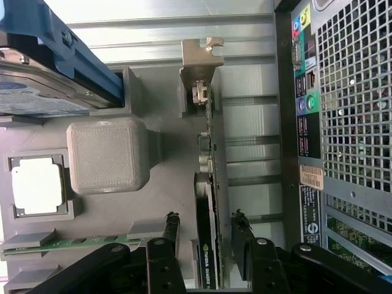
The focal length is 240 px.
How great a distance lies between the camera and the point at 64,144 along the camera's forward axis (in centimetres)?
22.5

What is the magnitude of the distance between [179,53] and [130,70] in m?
0.061

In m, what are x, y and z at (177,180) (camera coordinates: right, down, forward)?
(-0.017, 0.030, 0.233)

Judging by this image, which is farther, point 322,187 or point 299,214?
point 299,214

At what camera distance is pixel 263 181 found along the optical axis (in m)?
0.241

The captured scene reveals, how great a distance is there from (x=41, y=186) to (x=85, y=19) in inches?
6.43

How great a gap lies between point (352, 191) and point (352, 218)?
3.0cm

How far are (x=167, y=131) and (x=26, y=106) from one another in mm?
113

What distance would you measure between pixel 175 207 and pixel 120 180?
0.150 m

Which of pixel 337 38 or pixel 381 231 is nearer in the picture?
pixel 381 231

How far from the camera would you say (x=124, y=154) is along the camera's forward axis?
90mm

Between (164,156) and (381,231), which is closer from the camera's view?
(381,231)

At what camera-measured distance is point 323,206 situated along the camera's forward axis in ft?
0.726

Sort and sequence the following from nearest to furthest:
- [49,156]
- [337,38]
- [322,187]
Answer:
[337,38] < [322,187] < [49,156]

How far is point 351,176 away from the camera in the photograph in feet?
0.501

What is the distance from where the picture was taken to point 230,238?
240mm

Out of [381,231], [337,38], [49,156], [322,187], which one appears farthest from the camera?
[49,156]

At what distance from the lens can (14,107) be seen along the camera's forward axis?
0.162 m

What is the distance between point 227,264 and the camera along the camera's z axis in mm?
239

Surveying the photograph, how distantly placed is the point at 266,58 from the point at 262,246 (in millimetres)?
194

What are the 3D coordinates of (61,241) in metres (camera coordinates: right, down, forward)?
(-0.122, 0.084, 0.218)

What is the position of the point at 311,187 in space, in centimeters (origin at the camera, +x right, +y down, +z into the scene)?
(9.8, 3.2, 20.3)

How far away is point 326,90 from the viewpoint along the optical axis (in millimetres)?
174
